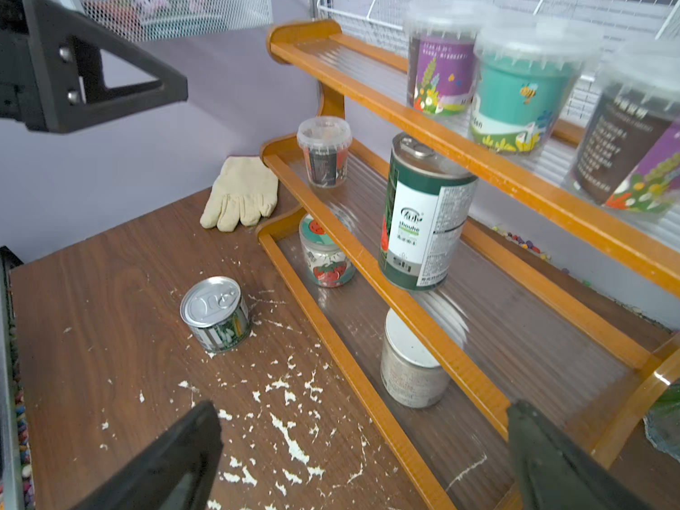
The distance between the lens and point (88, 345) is 0.455 m.
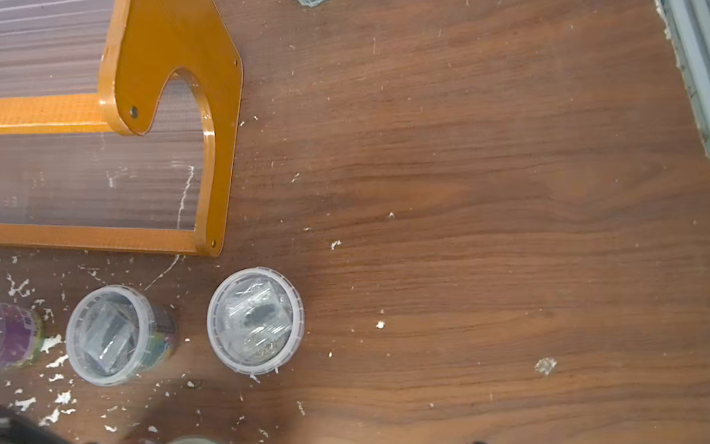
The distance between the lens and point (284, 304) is 0.276 m.
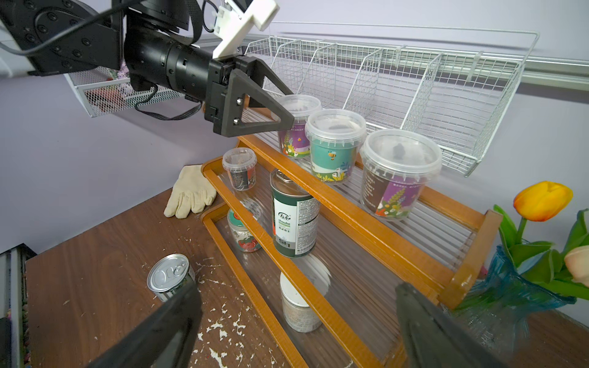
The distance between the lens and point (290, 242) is 0.305 m.
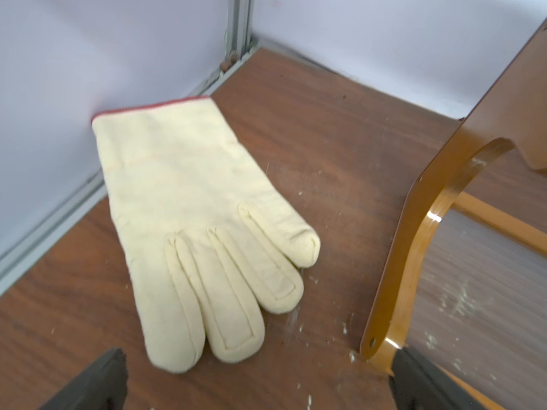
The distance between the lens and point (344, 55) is 0.447 m.
